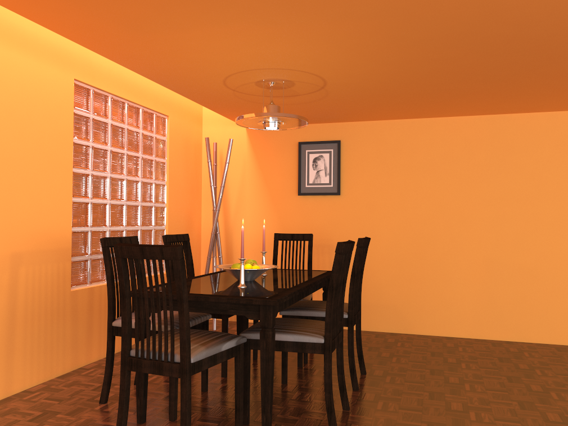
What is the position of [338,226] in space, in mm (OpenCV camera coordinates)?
(451, 110, 4142)

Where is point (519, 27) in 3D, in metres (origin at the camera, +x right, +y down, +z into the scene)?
(0.99, -0.78, 2.11)

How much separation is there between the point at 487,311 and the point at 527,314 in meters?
0.28

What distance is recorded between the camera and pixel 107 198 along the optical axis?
10.6ft

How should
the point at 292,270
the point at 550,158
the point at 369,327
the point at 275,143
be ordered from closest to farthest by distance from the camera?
1. the point at 292,270
2. the point at 550,158
3. the point at 369,327
4. the point at 275,143

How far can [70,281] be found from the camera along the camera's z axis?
2.90 m

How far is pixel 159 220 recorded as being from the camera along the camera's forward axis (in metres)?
3.87

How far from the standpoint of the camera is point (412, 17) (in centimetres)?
202

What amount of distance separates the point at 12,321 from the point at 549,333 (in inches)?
139

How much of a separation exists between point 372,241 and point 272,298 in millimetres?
2190

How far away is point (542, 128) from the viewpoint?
3.70 meters

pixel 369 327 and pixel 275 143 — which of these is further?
pixel 275 143

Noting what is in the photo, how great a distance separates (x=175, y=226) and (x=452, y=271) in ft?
7.31

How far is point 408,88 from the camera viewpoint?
3.08 m

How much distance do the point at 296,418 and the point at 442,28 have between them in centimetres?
182

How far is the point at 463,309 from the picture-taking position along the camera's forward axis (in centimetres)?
384

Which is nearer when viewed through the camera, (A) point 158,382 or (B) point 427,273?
(A) point 158,382

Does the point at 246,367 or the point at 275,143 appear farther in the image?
the point at 275,143

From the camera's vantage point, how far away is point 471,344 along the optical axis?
11.9 ft

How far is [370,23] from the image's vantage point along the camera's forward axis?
208cm

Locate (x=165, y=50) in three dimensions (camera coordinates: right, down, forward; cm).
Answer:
(-58, -79, 242)

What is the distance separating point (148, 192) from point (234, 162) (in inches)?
37.8

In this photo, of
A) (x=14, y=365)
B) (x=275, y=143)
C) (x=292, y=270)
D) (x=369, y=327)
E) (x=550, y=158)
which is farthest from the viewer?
(x=275, y=143)
